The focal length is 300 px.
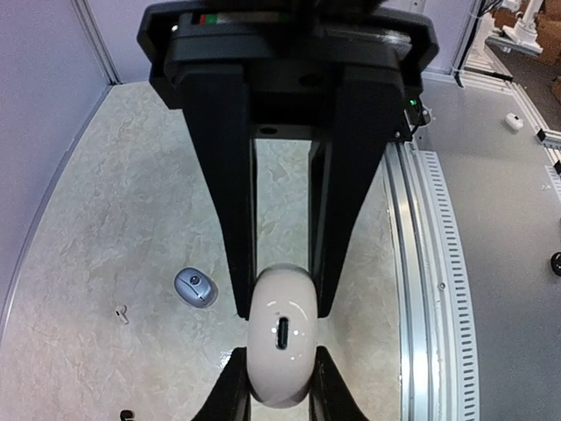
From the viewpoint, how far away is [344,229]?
0.293 feet

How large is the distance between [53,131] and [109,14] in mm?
353

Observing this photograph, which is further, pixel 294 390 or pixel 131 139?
pixel 131 139

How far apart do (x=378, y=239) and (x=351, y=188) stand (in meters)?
0.402

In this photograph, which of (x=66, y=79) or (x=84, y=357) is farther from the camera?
(x=66, y=79)

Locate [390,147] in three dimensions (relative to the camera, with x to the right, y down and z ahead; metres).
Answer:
(0.224, -0.117, 0.560)

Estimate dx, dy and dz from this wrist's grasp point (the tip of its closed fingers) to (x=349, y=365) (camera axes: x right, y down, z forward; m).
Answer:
(0.097, 0.163, 0.267)

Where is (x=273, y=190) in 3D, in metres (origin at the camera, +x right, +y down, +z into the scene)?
(-0.007, -0.027, 0.515)

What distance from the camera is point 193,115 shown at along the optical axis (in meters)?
0.077

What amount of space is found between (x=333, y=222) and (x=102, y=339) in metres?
0.462

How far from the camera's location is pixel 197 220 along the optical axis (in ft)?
1.609

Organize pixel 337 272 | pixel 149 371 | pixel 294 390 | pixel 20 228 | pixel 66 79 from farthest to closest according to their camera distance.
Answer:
pixel 66 79, pixel 20 228, pixel 149 371, pixel 337 272, pixel 294 390

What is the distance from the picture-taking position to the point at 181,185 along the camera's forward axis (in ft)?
1.745

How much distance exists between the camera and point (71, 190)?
21.35 inches

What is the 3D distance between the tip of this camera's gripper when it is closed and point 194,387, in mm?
344

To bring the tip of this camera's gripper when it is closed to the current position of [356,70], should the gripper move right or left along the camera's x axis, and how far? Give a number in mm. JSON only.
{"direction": "right", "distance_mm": 21}

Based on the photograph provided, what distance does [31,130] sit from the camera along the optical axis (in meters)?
0.496

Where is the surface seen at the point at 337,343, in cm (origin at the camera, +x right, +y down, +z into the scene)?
(8.2, 18.8, 37.7)

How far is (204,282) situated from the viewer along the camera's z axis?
40.6 centimetres

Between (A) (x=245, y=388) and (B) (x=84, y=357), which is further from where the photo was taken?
(B) (x=84, y=357)

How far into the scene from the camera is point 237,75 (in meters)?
0.074

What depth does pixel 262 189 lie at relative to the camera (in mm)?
518

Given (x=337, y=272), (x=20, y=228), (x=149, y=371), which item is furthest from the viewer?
(x=20, y=228)

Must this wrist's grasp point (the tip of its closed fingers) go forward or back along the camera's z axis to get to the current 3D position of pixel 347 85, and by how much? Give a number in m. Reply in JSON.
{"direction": "back", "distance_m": 0.019}

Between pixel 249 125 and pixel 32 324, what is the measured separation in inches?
23.09

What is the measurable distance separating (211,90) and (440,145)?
61.5cm

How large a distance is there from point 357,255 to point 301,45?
0.407 meters
